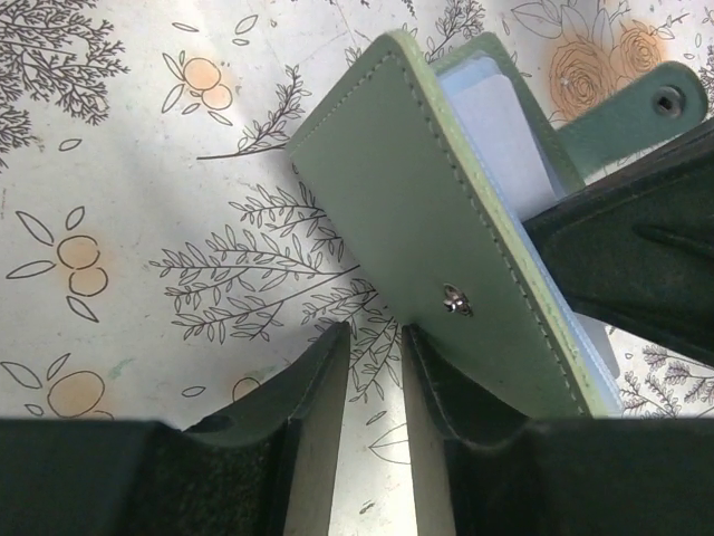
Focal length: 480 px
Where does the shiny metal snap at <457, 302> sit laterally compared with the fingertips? right 0.8 inches
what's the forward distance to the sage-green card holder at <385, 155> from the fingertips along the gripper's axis 0.2 inches
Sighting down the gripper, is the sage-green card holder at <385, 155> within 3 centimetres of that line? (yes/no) no
